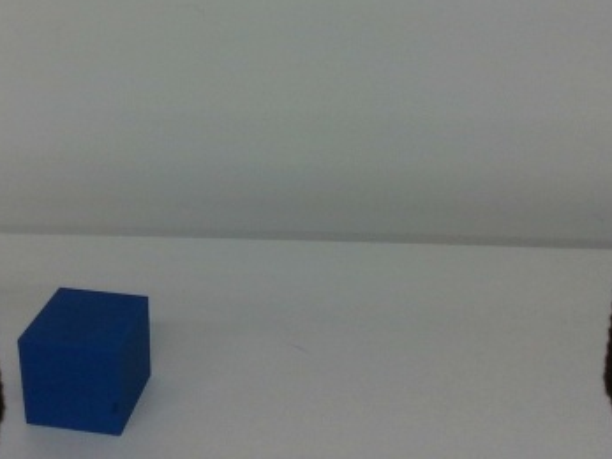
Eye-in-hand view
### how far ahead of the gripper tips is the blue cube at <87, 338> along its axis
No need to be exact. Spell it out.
ten inches

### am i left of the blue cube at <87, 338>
no

